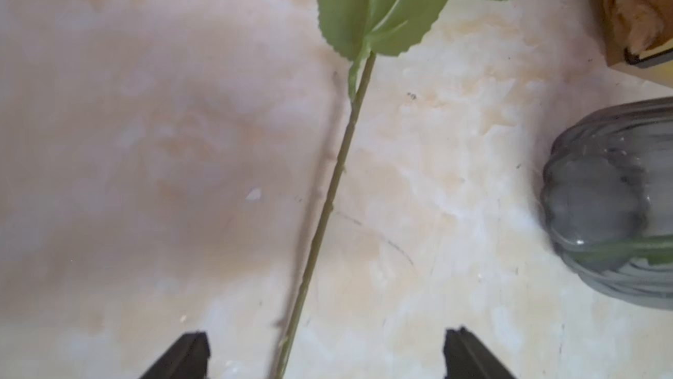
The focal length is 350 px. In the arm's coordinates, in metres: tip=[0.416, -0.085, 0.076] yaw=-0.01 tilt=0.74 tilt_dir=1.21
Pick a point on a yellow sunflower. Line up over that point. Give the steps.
Yellow sunflower: at (325, 214)
Where the gripper would land: (281, 306)
Offset right in the image ≈ 0.021 m
Offset up in the image ≈ 0.038 m
Image right, in the arm's axes = (cos(yaw), sin(yaw)) = (cos(-0.01), sin(-0.01)) = (1.000, -0.010)
Image up, in the arm's axes = (-sin(yaw), cos(yaw)) = (0.010, 1.000)
Move = offset right * image right + offset up * image up = 0.021 * (1.000, -0.010) + 0.038 * (0.010, 1.000) = (0.021, 0.038) m
New position = tip + move = (0.416, -0.085) + (0.021, 0.038) = (0.437, -0.047) m
Length of the move = sqrt(0.021^2 + 0.038^2) = 0.043 m
Lined up before moving (within 0.02 m)? 0.043 >= 0.02, so no
